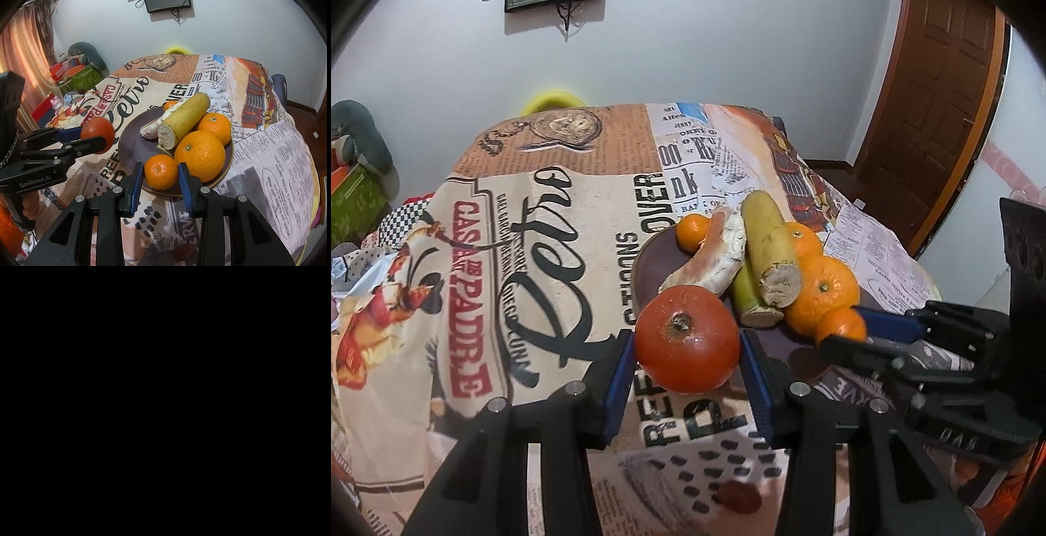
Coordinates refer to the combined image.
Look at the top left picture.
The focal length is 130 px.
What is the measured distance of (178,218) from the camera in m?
0.138

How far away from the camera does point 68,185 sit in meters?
0.190

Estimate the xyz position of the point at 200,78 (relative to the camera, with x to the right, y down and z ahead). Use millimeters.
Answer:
(127, -181, 354)

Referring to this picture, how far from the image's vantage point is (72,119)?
312 mm

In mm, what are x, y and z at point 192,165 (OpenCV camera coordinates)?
(37, 33, 133)

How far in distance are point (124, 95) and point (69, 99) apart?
1.518 feet

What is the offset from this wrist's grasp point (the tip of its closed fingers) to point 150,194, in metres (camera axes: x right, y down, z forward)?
(-0.014, 0.046, 0.036)

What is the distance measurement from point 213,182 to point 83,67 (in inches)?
64.90

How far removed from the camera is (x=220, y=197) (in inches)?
2.75

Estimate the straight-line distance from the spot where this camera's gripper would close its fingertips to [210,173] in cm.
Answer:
5.7

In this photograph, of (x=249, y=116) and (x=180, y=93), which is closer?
(x=249, y=116)

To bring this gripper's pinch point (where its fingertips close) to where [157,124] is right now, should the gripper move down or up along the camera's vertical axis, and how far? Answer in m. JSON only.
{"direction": "up", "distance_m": 0.054}

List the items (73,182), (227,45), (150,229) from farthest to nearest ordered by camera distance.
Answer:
(227,45), (73,182), (150,229)

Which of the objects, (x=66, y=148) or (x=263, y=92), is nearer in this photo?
(x=66, y=148)

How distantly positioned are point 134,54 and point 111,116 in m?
1.196

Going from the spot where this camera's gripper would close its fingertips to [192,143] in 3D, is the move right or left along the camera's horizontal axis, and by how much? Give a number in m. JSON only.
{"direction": "right", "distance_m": 0.036}

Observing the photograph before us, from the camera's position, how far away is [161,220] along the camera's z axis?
136 millimetres

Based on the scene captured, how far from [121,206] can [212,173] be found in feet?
0.350

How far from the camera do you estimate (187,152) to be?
0.141 m

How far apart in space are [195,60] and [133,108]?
0.330 m

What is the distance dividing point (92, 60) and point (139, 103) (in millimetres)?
1370

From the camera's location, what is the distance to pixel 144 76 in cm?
39.9

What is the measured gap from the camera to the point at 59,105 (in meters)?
0.701

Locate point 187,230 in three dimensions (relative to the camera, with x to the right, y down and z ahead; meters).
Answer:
(0.035, 0.120, 0.123)

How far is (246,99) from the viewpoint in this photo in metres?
0.251

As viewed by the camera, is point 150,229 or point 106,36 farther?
point 106,36

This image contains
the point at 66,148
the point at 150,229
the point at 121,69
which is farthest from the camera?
the point at 121,69
